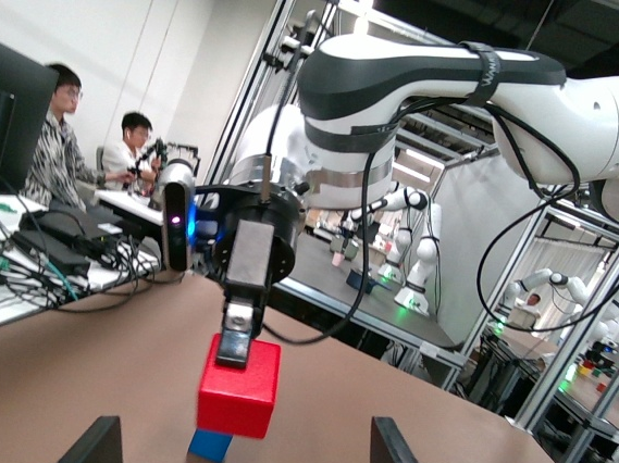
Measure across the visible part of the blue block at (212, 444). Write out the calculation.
True span: about 4.9 cm
Endpoints: (192, 437), (226, 450)
Span in the image = sqrt((226 - 192)^2 + (450 - 437)^2) = 36 px
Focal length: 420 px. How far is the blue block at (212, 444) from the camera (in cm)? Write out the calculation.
Depth = focal length * true span / span in the image = 420 * 4.9 / 36 = 57.2 cm
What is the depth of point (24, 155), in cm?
103.2
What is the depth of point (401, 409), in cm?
104.0
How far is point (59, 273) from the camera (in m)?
0.893
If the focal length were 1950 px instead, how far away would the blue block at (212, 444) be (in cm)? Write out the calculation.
Depth = focal length * true span / span in the image = 1950 * 4.9 / 36 = 265.4 cm
